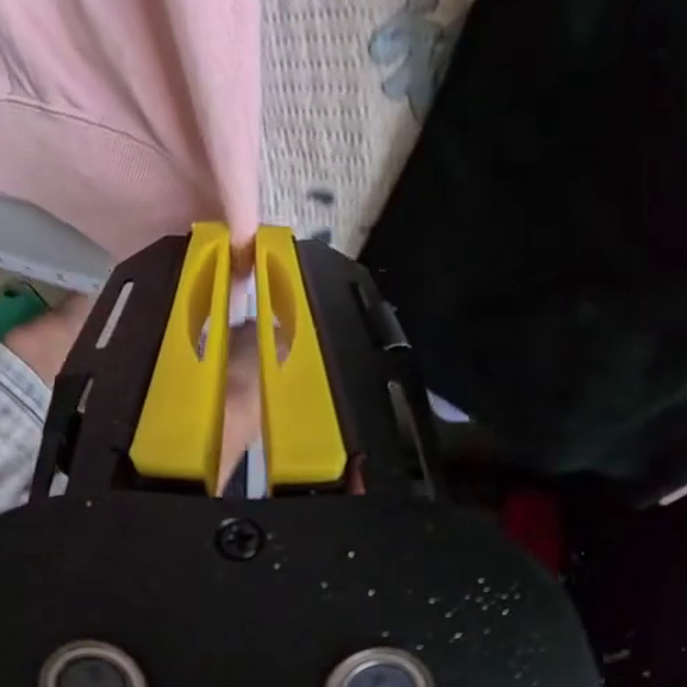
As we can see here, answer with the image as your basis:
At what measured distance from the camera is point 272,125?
20.1cm

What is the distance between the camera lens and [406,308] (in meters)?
0.24

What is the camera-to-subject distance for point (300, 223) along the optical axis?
9.83 inches

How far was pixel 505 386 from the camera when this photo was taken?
0.779 ft
